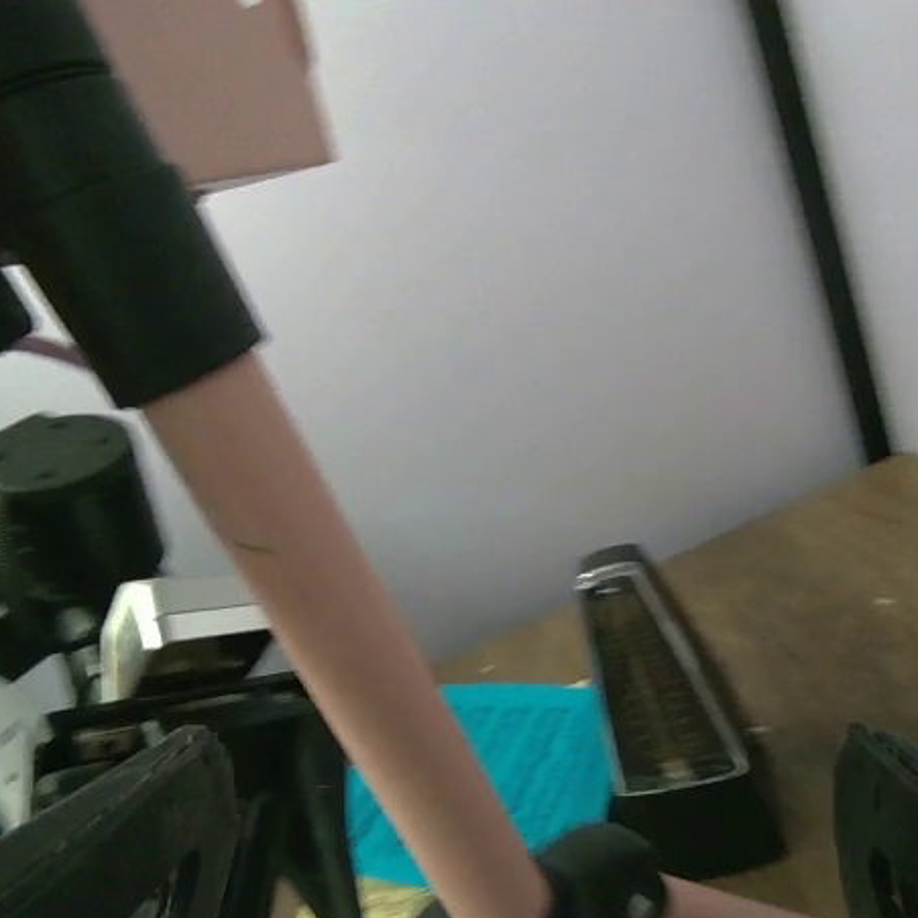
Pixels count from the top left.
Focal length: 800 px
If the camera pans right, will the black metronome drift toward the middle of the frame? -> Yes
Moving straight at a fixed speed, which of the black hub or the black metronome would take the camera fewer seconds to touch? -> The black hub
Judging sizes from this photo as if everything were the same distance away, would you underestimate or overestimate the size of the black metronome relative to the black hub? -> Underestimate
Suppose someone pokes the black metronome so it slides right in the picture; does it go toward the centre or away from the centre of the frame? -> Away from the centre
